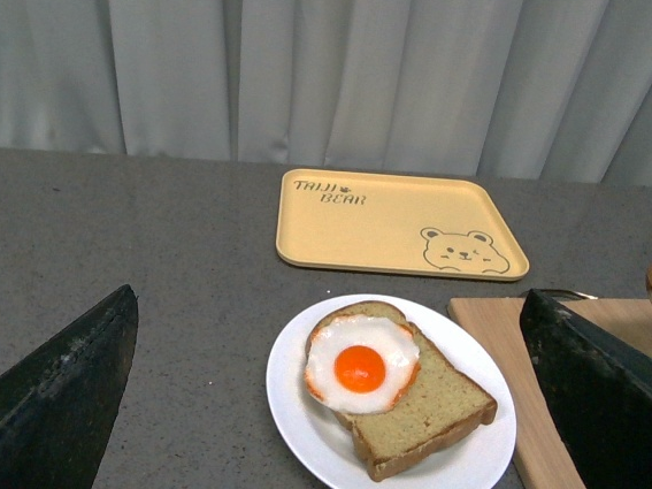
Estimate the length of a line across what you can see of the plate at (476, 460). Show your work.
True span ≈ 20.2 cm
Edges: (267, 391), (508, 391)
Apparent span = 508 - 267 = 241 px
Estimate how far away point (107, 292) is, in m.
0.490
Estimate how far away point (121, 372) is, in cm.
9.0
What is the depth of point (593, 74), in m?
0.687
